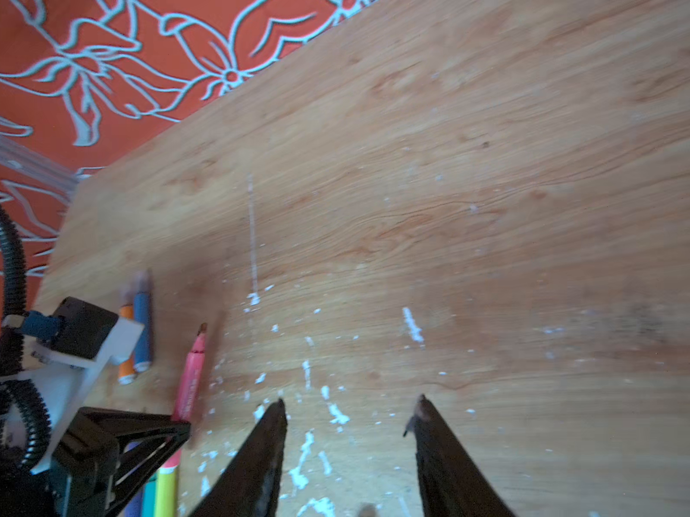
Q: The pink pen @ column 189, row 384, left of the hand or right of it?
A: Left, I think.
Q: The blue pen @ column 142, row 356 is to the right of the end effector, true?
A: nope
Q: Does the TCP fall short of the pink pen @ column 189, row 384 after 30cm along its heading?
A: nope
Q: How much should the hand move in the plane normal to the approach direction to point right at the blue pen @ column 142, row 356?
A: Move the gripper 24.7cm left and 17.7cm down.
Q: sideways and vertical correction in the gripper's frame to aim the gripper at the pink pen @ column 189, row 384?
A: Move the gripper 15.2cm left and 14.6cm down.
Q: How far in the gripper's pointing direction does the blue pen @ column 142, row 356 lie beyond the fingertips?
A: Approximately 19.9cm.
